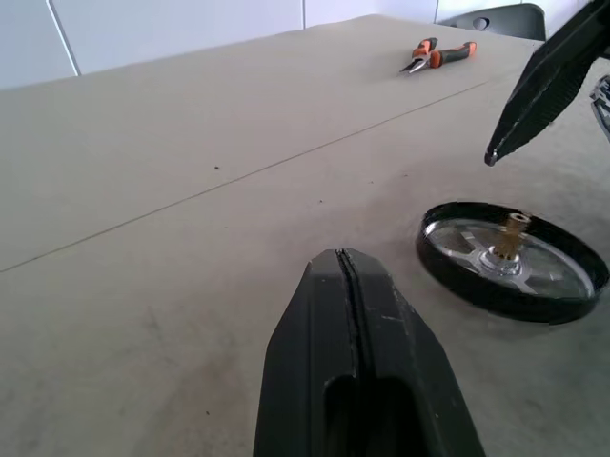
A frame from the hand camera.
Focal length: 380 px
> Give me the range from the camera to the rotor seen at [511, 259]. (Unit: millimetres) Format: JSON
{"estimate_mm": 186}
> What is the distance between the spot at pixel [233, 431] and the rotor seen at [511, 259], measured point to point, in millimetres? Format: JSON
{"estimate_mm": 151}
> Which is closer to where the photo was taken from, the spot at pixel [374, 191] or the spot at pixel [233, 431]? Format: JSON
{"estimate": "spot at pixel [233, 431]"}
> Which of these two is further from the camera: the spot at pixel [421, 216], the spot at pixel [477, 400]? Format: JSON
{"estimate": "spot at pixel [421, 216]"}
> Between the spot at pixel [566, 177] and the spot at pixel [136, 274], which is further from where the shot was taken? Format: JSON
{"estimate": "spot at pixel [566, 177]"}
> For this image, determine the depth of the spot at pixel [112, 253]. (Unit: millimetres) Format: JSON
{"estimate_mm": 216}
